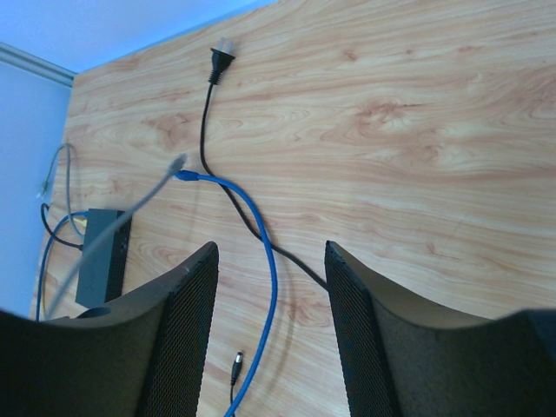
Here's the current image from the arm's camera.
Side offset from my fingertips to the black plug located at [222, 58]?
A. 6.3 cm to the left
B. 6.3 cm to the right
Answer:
A.
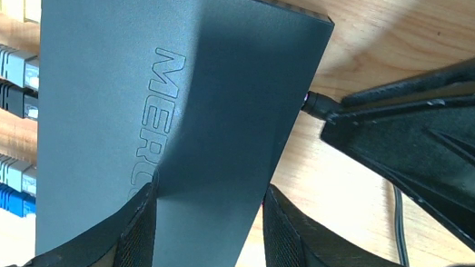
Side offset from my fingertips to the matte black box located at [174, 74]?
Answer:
1.3 cm to the left
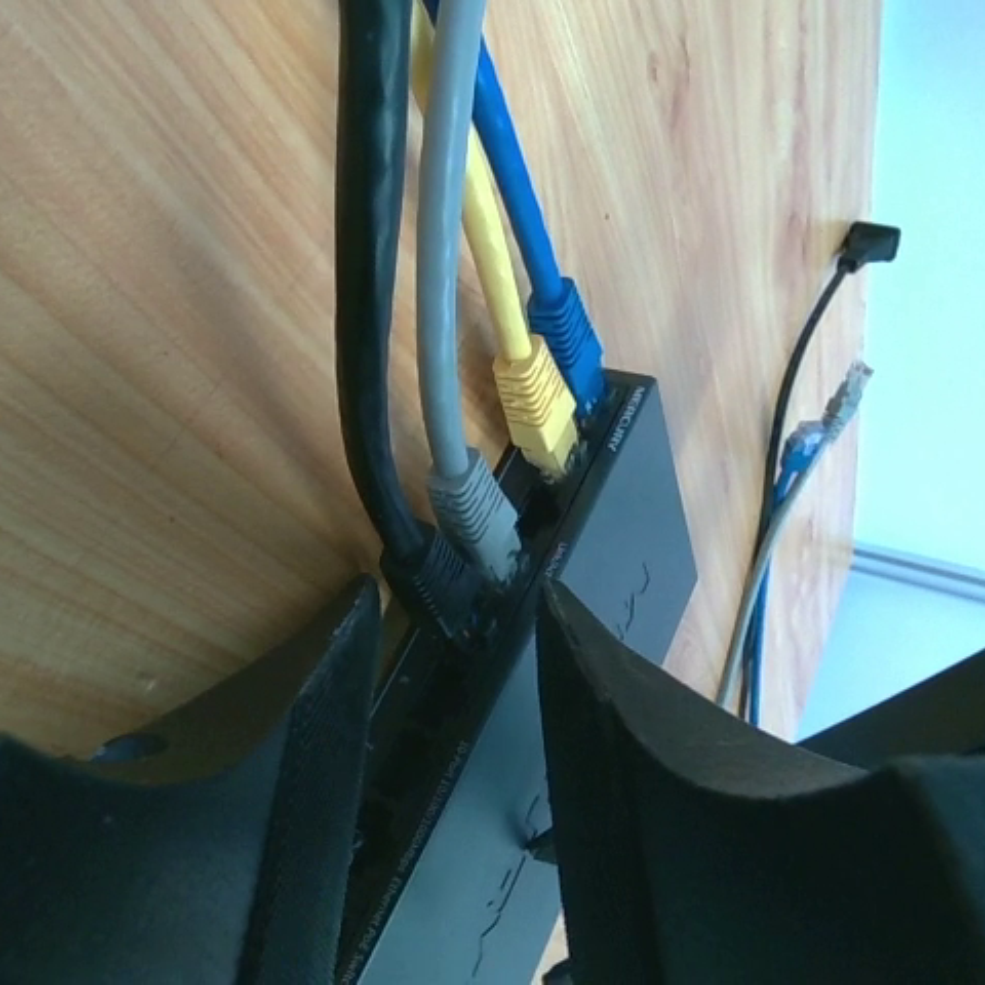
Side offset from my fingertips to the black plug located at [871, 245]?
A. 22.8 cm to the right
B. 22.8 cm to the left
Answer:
A.
